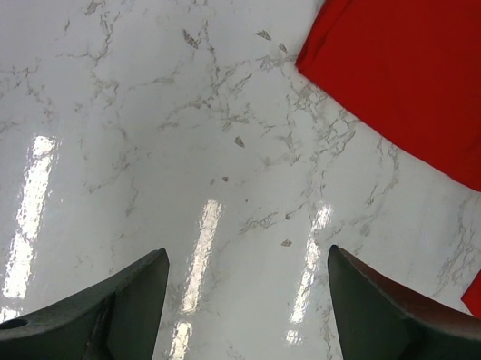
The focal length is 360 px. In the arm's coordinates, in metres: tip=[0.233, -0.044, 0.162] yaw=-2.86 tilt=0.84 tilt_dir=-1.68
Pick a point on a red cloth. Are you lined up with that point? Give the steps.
Red cloth: pixel (425, 65)
Where the gripper would land if it went straight down: (175, 215)
Offset right in the image ≈ 0.257 m
Offset up in the image ≈ 0.141 m
Image right, in the arm's axes = (cos(yaw), sin(yaw)) = (cos(-2.86), sin(-2.86)) = (-0.961, -0.278)
Image up, in the arm's axes = (-sin(yaw), cos(yaw)) = (0.278, -0.961)
Move = offset right × image right + offset up × image up = 0.257 × (-0.961, -0.278) + 0.141 × (0.278, -0.961) = (-0.208, -0.207) m
Goal = tip + move = (0.233, -0.044) + (-0.208, -0.207) = (0.025, -0.251) m
Distance to move = √((-0.208)² + (-0.207)²) = 0.293 m
Lined up (within 0.02 m)? 0.293 ≥ 0.02, so no
